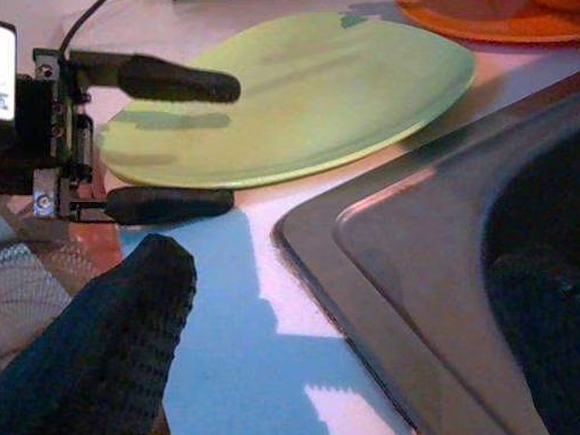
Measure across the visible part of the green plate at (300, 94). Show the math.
Actual size ≈ 23.2 cm
Endpoints: (101, 144), (470, 52)
Apparent size = sqrt((470 - 101)^2 + (144 - 52)^2) = 380 px
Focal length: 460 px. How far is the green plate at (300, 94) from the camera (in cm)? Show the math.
Depth = focal length * actual size / apparent size = 460 * 23.2 / 380 = 28.1 cm
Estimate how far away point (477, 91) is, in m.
0.271
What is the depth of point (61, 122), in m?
0.198
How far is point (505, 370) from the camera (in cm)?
14.2
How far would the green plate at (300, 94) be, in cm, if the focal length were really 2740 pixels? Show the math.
Depth = focal length * actual size / apparent size = 2740 * 23.2 / 380 = 167.3 cm
